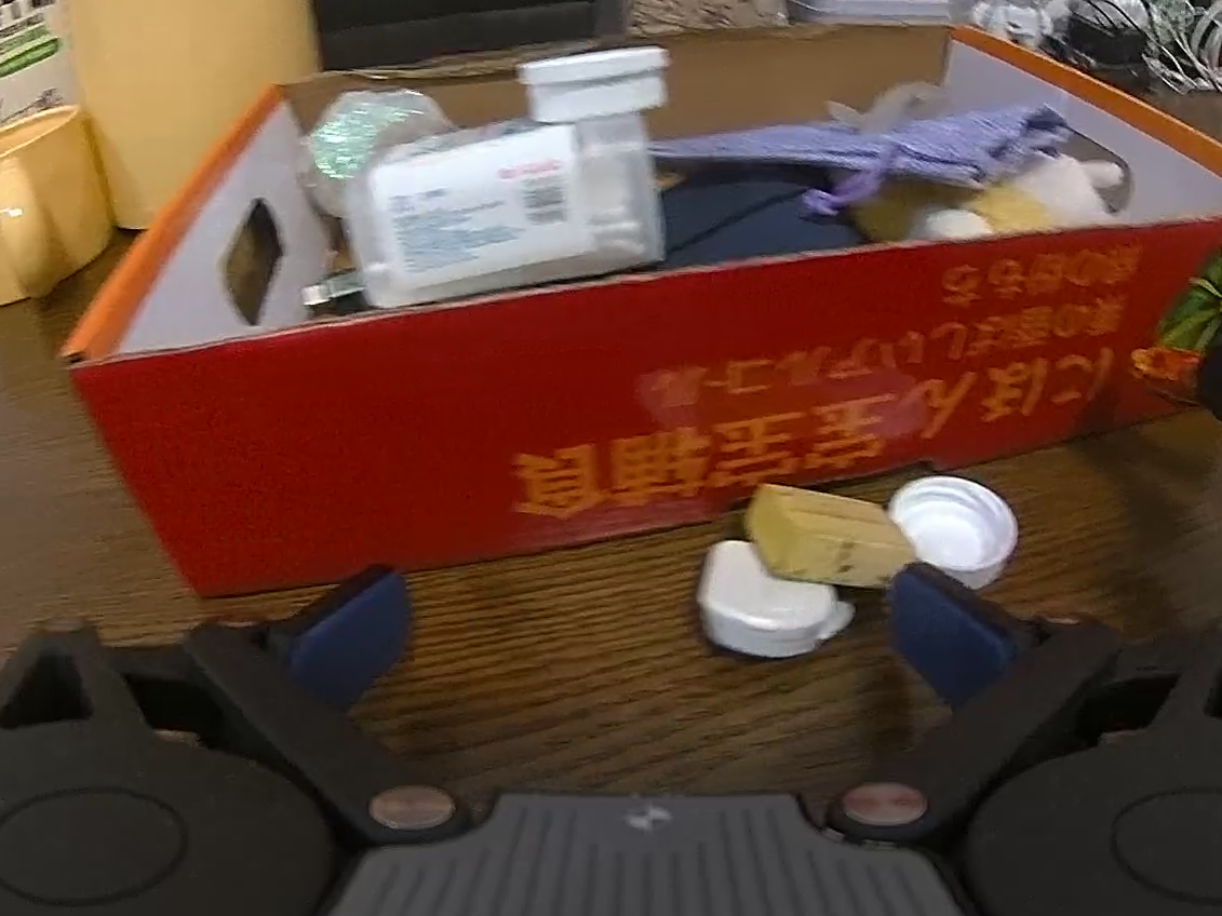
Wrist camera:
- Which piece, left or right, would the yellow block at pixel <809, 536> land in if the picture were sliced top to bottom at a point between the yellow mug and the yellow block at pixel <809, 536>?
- right
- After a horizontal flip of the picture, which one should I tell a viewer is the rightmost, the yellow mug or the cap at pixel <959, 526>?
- the yellow mug
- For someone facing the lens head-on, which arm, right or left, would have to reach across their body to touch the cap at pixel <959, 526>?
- right
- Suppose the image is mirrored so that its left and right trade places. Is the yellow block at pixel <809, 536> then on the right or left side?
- left
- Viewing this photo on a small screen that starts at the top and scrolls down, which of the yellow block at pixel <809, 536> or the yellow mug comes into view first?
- the yellow mug
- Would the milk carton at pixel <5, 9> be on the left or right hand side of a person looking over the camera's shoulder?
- left
